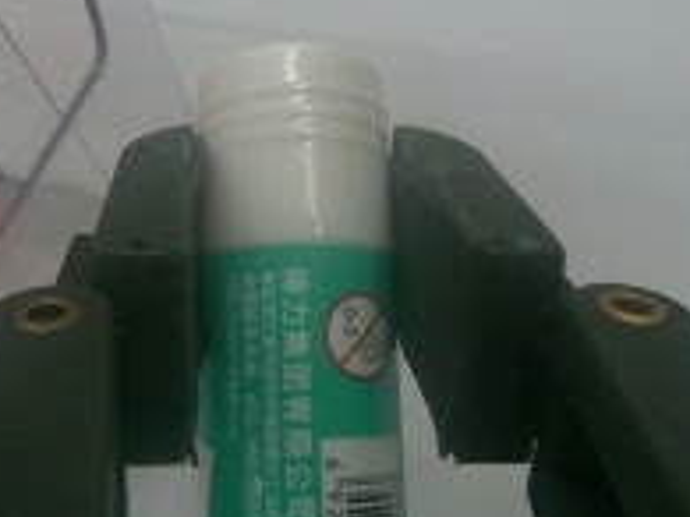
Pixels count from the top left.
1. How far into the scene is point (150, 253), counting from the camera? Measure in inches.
Roughly 2.9 inches from the viewpoint.
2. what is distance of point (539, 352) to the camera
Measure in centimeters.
Somewhere near 8.0 centimeters.
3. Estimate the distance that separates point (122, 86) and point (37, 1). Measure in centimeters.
Around 3.5 centimeters.
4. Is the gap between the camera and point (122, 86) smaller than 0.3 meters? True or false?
True
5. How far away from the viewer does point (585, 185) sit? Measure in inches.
It's about 7.8 inches away.
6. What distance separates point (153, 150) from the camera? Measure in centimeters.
Maybe 9.5 centimeters.
